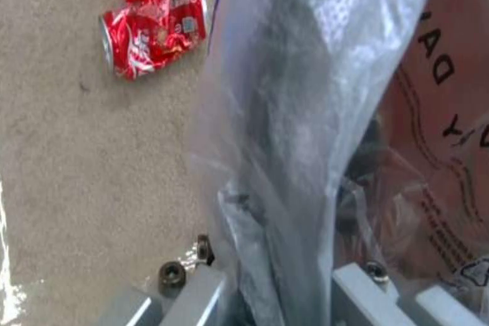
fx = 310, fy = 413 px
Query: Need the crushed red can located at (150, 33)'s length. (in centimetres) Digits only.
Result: 13.4
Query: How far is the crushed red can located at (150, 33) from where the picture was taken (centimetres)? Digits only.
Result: 37.8
